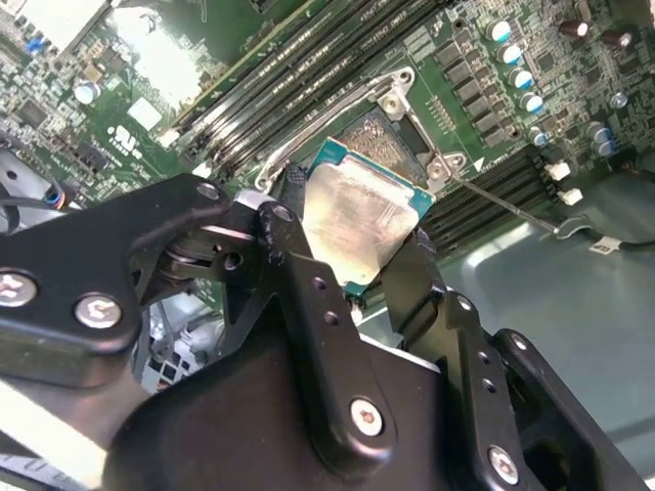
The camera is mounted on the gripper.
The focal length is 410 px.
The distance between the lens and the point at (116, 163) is 22.2 cm.
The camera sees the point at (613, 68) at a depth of 19.7 cm.
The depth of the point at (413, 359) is 9.2 cm.
